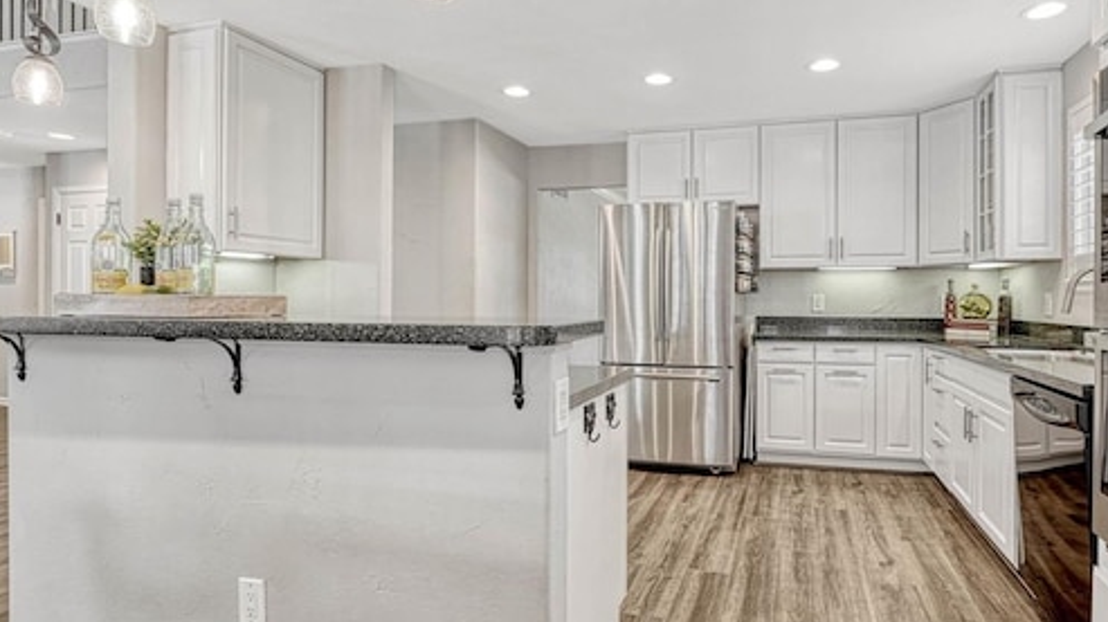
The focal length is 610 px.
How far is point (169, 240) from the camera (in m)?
1.747
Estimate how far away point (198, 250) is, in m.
1.815
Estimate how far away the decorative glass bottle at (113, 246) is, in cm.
182.7
